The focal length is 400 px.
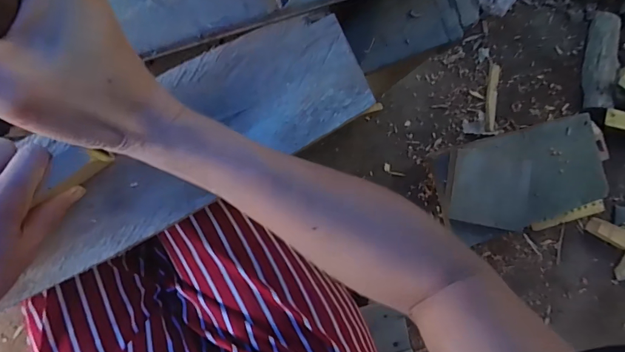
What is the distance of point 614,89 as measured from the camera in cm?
108.7

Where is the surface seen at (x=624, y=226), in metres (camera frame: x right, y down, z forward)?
(0.901, 0.145, 1.154)

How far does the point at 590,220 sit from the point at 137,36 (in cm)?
126.8

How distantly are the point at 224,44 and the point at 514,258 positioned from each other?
1.07 meters

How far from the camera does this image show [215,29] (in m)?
0.35

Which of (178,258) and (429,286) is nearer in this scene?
(429,286)

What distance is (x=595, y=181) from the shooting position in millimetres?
1044

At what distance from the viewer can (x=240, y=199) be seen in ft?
0.73

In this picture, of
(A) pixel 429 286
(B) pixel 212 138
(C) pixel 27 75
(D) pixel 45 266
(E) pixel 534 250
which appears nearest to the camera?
(C) pixel 27 75

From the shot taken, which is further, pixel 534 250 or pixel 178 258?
pixel 534 250

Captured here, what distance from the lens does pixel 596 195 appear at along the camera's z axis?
1.03 m

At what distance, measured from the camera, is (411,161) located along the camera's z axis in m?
1.10

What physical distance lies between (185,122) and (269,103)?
177 millimetres

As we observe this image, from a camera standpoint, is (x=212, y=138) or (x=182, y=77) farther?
(x=182, y=77)

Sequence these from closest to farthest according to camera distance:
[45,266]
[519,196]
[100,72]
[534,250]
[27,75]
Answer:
[27,75]
[100,72]
[45,266]
[519,196]
[534,250]

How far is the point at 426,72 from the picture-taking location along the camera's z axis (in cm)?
110.7

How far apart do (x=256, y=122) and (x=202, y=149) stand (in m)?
0.17

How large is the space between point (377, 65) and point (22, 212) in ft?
1.16

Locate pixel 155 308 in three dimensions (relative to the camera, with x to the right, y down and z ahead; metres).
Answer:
(-0.174, 0.147, 0.442)

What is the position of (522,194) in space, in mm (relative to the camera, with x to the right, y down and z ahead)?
(520, 46, 990)

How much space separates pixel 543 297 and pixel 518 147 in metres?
0.47

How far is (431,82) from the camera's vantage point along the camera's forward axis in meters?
1.11

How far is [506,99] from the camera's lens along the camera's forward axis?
1131 millimetres
